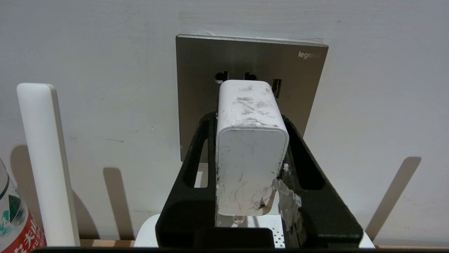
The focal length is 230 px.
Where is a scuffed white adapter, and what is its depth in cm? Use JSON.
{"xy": [250, 140], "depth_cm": 9.6}
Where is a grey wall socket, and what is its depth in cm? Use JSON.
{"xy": [199, 70], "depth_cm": 13.2}
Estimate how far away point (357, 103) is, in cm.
15.3
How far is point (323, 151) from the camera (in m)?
0.173
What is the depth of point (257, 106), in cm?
10.4
